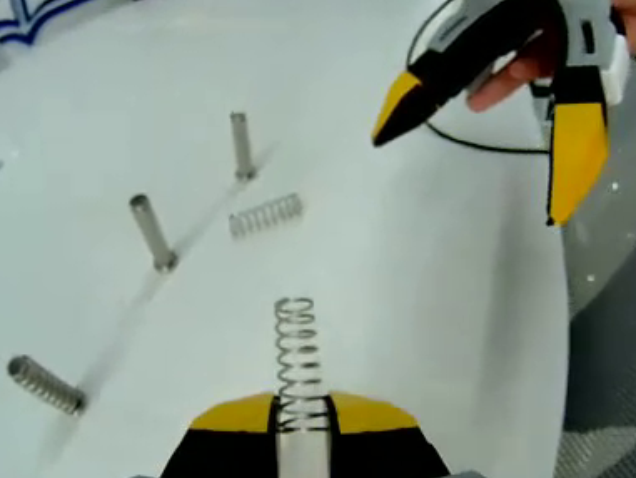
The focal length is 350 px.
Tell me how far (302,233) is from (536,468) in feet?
0.71

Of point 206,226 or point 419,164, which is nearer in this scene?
point 206,226

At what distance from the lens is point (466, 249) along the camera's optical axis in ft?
0.79

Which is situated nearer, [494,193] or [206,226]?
[206,226]

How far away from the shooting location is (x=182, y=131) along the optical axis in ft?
1.07

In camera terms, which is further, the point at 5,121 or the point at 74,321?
the point at 5,121

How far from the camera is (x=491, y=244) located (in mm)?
243

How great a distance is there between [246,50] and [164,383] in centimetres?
47.7

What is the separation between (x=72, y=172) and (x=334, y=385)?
0.31 m

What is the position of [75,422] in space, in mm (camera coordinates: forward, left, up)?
(147, 135, -107)

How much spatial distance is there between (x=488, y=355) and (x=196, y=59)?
0.52 m

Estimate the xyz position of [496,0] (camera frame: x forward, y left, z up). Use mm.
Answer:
(152, -107, 136)

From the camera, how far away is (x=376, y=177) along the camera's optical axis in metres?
0.28

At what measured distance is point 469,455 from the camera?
150 mm

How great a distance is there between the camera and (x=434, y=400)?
0.564 ft

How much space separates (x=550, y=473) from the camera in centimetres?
13.6

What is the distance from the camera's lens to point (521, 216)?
0.26m
